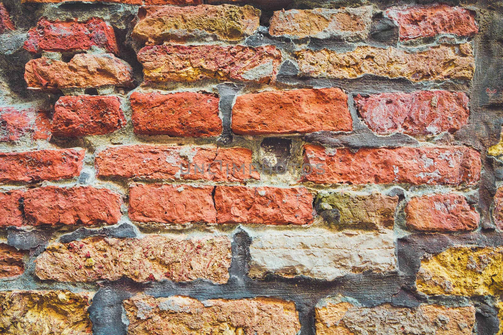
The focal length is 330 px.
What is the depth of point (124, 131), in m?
0.449
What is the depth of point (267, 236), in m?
0.427
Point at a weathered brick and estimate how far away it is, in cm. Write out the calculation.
Location: (138, 259)
Endpoints: (36, 262), (230, 257)
Size in the image = √((230 - 36)² + (262 - 257)²) = 194 px
Real size ≈ 25.0 cm
Distance from the camera = focal length · real size / size in the image = 330 · 25.0 / 194 = 42.5 cm
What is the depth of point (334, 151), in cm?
43.6
